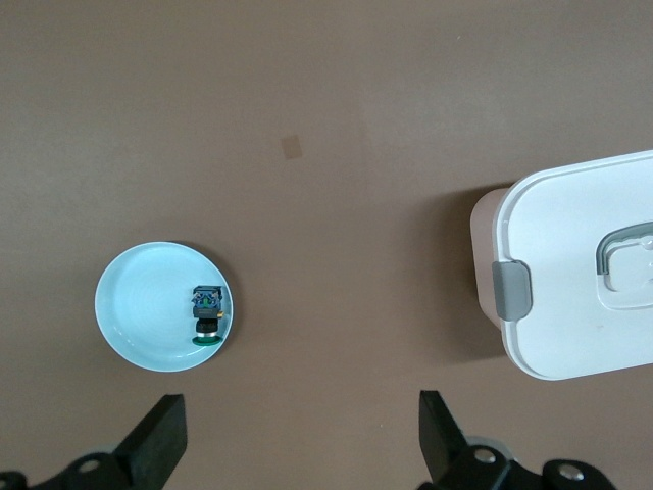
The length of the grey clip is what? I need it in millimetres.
67mm
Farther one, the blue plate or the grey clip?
The blue plate
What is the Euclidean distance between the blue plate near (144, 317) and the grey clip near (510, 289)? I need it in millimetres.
473mm
